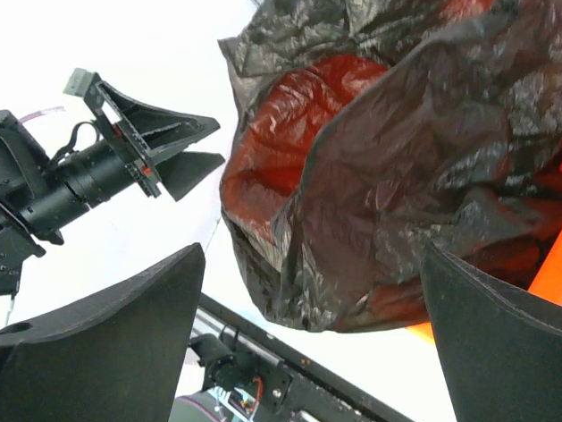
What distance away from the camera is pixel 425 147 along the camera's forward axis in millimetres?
190

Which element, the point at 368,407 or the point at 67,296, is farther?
the point at 67,296

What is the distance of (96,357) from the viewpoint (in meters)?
0.080

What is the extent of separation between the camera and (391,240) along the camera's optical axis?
0.195 m

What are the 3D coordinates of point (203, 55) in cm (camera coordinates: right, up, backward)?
(-17.2, 34.7, -87.6)

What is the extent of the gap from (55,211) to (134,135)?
112 mm

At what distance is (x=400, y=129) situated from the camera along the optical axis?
18.3 centimetres

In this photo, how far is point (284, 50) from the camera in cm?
34.9

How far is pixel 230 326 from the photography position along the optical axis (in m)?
0.812

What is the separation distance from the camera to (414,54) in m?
0.176

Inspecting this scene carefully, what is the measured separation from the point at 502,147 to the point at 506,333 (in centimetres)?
15.3

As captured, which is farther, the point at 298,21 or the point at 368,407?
the point at 368,407

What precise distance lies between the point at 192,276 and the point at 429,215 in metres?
0.127

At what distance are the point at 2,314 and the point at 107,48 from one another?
525mm

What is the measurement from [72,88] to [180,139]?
4.84 inches

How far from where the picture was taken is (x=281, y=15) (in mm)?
319

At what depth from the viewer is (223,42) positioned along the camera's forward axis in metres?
0.407

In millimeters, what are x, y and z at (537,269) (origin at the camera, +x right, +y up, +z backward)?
(152, -35, -214)

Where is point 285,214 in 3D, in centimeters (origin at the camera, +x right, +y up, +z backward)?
(0.3, -0.2, -18.8)

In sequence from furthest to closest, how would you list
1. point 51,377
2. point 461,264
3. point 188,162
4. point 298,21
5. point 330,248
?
point 188,162
point 298,21
point 330,248
point 461,264
point 51,377

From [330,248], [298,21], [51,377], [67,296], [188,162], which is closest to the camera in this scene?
[51,377]

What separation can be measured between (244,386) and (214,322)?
0.179 metres

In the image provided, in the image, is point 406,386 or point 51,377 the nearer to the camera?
point 51,377
